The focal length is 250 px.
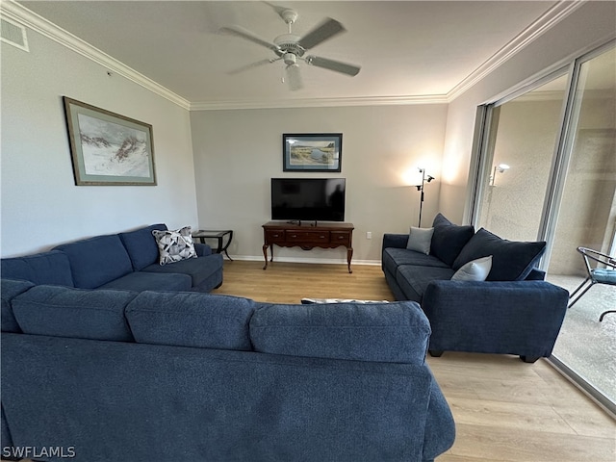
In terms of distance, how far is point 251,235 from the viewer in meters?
4.44

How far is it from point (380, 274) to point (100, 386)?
347cm

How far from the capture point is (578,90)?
1.86 metres

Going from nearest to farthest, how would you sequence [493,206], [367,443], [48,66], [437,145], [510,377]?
[367,443]
[510,377]
[48,66]
[493,206]
[437,145]

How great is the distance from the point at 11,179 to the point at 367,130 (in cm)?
397

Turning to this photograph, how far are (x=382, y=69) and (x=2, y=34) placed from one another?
3.26 meters

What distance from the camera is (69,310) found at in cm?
102

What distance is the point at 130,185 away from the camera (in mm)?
2994

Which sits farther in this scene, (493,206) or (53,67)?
(493,206)

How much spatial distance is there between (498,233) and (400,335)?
2736mm

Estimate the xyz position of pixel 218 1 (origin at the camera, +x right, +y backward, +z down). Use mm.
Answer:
(-642, -1795, -1656)

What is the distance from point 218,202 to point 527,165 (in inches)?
166

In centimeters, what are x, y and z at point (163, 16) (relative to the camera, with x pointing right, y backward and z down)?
(-113, -195, -168)

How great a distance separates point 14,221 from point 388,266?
3.59 metres

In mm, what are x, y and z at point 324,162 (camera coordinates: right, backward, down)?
(274, -4055, -1121)

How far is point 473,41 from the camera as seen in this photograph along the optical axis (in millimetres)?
2273

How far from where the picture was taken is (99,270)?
7.38 feet

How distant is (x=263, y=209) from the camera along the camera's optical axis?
431cm

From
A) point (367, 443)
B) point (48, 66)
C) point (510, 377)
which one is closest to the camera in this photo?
point (367, 443)

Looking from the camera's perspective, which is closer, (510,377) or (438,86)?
(510,377)

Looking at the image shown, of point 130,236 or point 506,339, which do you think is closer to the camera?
point 506,339

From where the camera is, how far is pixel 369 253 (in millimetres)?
4270

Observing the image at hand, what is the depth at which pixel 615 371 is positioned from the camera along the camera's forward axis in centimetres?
169
